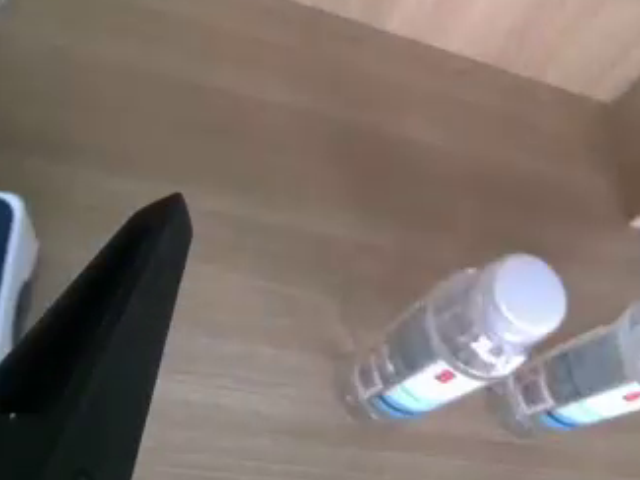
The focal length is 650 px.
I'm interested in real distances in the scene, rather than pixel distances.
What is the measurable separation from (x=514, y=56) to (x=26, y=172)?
1.425 ft

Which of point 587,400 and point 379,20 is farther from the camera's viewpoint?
point 379,20

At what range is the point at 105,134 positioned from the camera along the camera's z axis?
47.2 centimetres

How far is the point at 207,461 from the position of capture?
1.324 feet

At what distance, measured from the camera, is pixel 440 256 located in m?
0.523

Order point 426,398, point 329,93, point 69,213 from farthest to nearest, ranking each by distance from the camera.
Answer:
point 329,93 > point 69,213 > point 426,398

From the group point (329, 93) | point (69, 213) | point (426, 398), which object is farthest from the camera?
point (329, 93)

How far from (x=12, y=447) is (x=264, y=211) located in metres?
0.416

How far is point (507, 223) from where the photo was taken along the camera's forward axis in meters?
0.560

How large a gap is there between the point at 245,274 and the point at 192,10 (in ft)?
0.763

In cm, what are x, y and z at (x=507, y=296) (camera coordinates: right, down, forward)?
(8.6, 2.6, 28.6)

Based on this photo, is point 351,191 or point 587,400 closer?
point 587,400

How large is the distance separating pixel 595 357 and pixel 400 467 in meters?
0.164

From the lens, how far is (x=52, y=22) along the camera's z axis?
496 mm

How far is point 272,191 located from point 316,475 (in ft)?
0.683

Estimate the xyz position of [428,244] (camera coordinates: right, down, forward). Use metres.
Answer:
(0.091, 0.004, 0.525)

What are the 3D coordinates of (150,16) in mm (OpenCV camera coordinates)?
(-132, -177, 525)

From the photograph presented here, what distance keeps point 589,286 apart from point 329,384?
10.53 inches

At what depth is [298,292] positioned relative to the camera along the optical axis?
1.543ft

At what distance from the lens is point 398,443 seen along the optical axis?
44.6 centimetres

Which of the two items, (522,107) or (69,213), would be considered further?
(522,107)

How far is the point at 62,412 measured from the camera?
7.8 cm

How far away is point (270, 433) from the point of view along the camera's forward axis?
1.384ft
